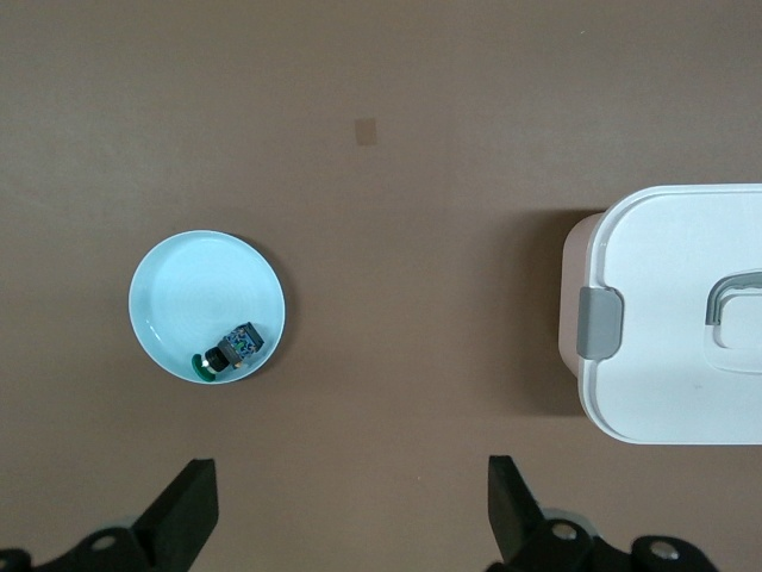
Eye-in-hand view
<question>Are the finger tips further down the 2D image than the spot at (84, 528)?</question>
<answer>no</answer>
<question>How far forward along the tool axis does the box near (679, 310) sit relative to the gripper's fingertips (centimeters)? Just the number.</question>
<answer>24.5</answer>
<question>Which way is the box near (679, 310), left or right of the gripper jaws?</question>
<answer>right</answer>
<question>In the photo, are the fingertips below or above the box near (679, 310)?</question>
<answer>below</answer>
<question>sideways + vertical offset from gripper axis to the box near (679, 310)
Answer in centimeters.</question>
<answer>right: 27.1 and up: 2.4</answer>
